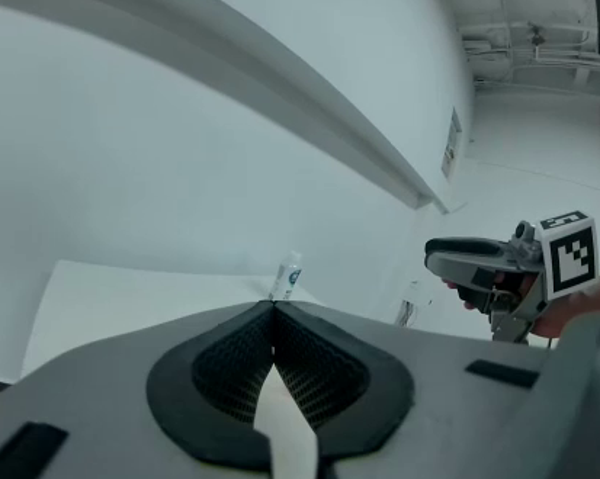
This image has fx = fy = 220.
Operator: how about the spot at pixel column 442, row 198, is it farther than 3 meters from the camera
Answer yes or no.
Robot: no
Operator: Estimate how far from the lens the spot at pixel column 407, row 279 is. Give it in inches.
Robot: 89.6 inches
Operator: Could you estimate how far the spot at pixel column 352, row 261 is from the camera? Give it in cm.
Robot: 140.4 centimeters
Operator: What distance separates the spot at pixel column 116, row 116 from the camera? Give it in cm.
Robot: 39.2 centimeters
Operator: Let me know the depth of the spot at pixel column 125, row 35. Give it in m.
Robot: 0.306 meters
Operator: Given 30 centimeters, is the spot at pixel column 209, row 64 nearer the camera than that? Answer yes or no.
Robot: no
